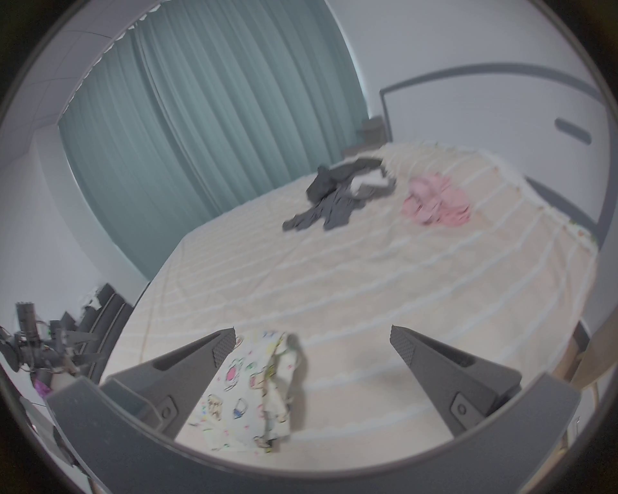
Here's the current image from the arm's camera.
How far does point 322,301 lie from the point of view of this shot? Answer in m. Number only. 0.343
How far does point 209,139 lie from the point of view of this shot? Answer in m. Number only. 1.160
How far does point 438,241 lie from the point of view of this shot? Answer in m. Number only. 0.331
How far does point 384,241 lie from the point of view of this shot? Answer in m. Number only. 0.404
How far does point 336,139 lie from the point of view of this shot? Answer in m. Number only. 1.405
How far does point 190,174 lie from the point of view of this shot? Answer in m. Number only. 1.282
